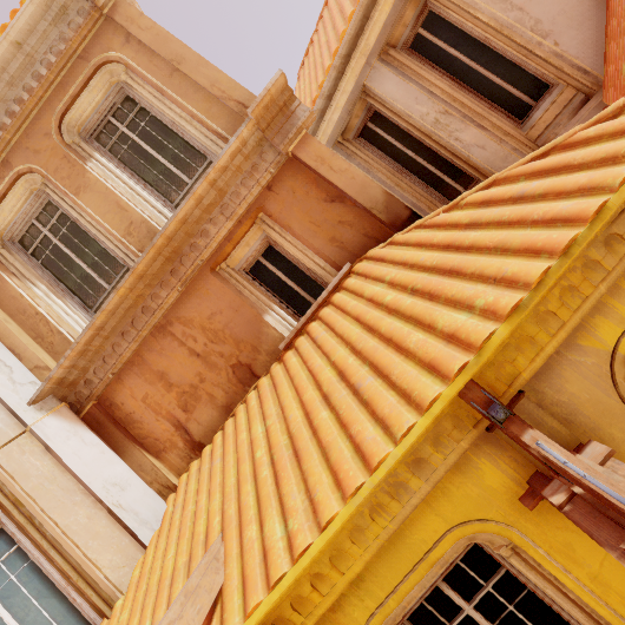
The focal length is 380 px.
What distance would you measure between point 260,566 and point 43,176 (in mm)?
6533

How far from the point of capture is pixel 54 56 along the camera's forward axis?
230 inches

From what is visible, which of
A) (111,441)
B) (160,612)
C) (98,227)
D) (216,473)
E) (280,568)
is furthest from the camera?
(98,227)

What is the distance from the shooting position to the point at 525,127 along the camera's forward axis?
6.35 m

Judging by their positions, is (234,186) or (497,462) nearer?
(497,462)

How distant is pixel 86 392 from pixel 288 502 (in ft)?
13.7

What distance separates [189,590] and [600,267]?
3897mm

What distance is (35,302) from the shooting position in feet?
18.9

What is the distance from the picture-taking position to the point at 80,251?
623 cm

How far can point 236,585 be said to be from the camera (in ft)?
9.34

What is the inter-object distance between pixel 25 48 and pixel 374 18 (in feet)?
18.1

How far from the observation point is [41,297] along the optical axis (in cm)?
587

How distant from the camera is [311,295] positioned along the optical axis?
19.6ft

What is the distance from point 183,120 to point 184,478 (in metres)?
5.47

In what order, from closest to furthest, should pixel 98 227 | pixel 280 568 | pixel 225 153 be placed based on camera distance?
pixel 280 568, pixel 225 153, pixel 98 227

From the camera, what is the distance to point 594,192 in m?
2.64

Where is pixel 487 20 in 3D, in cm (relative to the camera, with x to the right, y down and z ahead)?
(257, -431, 583)

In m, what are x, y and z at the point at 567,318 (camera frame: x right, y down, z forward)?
(1.88, 0.05, 2.92)

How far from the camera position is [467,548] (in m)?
3.28

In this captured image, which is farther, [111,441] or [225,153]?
[111,441]

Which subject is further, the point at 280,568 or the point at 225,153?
the point at 225,153

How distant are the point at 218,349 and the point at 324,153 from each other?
3.23m

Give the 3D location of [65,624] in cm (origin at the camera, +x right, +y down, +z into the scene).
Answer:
(-301, 379, 434)
